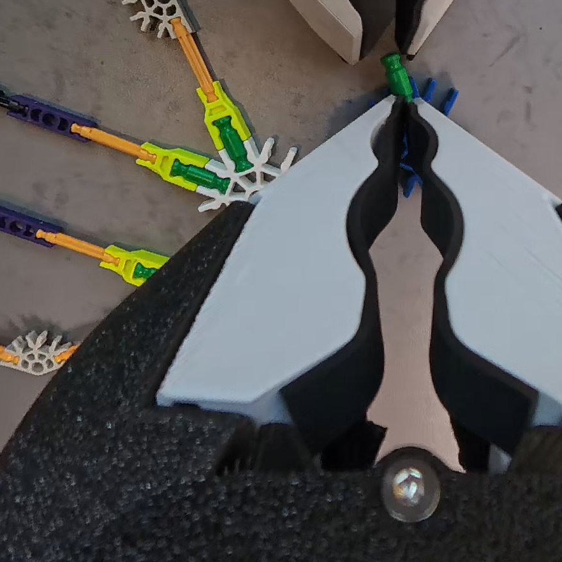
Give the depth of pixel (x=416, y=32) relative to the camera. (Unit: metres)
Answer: 0.119 m
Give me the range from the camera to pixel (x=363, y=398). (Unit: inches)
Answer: 3.2 in
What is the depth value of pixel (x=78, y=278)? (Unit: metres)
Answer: 0.195 m
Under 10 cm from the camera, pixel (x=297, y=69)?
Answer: No
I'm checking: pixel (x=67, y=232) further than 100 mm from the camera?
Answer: Yes
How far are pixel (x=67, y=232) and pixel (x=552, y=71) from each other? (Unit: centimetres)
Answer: 16.3 cm
